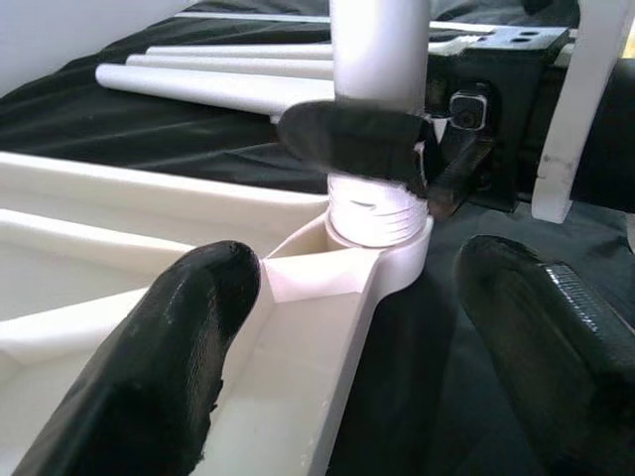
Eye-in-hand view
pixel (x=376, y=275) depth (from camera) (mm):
202
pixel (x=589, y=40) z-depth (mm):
103
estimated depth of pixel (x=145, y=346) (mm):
60
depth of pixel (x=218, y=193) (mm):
252
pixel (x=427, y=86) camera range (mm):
139
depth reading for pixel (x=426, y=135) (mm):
127
